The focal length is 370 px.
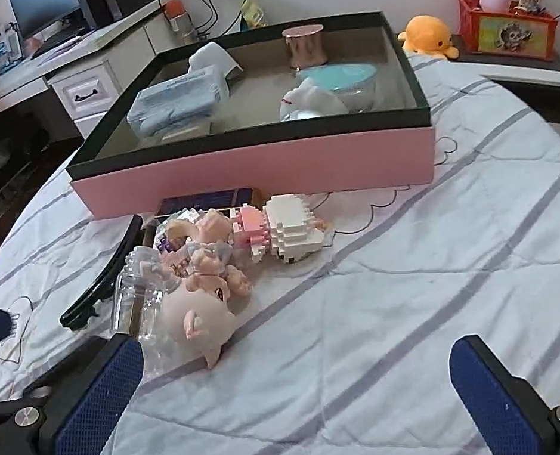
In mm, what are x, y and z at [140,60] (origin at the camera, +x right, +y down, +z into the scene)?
(-497, -590, 1140)

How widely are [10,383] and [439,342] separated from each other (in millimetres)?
286

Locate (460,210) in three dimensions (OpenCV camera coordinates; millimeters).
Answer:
(115, -11, 215)

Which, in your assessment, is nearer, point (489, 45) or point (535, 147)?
point (535, 147)

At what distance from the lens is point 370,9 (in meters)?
1.174

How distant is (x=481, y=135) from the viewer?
0.842 feet

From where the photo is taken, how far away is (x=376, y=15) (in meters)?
0.356

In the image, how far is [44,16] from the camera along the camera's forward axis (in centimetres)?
123.1

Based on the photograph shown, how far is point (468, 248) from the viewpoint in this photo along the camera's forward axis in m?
0.195

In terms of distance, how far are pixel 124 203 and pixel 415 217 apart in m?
0.222

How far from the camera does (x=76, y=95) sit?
42.97 inches

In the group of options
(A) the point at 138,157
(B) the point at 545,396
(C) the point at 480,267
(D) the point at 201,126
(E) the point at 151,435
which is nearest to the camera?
(B) the point at 545,396

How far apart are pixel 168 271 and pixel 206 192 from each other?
3.85 inches

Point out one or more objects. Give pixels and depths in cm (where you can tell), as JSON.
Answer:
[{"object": "orange plush", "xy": [430, 35], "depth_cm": 94.0}, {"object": "white brick model", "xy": [294, 229], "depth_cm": 21.1}, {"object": "bedside table", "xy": [522, 76], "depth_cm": 87.2}, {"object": "clear plastic bottle", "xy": [135, 291]}]

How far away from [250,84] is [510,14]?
1.032m

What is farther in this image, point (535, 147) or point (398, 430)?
point (535, 147)

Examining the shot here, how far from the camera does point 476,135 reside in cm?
25.8

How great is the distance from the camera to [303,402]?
0.161 m
